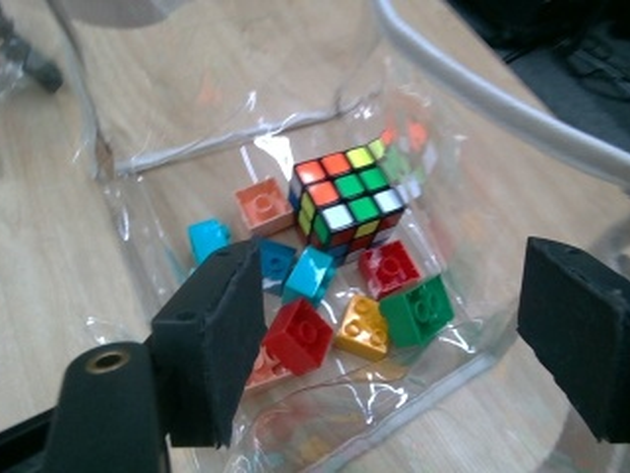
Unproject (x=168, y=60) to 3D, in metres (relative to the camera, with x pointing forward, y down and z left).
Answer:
(0.385, -0.153, 0.126)

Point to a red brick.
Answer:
(298,334)

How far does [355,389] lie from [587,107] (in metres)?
1.656

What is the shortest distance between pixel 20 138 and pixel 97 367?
1.073 feet

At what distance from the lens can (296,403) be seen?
0.847 ft

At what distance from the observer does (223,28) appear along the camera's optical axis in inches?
16.36

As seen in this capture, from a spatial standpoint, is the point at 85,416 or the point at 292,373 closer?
the point at 85,416

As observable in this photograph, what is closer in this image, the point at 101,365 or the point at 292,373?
the point at 101,365

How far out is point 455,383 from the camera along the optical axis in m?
0.271

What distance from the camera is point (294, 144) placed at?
356 millimetres

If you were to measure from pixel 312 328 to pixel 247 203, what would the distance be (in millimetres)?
100

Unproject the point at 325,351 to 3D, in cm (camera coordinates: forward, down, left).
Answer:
(25.1, 6.8, -0.7)

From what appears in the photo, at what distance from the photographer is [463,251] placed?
329 millimetres

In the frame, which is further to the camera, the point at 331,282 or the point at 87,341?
the point at 331,282

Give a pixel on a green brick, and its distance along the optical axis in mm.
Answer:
(418, 312), 256 mm

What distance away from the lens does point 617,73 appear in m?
1.581

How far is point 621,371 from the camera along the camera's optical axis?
0.208ft

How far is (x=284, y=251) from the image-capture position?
11.07 inches

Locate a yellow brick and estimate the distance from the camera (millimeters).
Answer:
[363,328], 268 millimeters

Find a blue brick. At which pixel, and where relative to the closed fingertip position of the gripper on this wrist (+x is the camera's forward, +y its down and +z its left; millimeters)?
[310, 272], offset (154, 14, 22)

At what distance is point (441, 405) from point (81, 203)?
27.5 cm
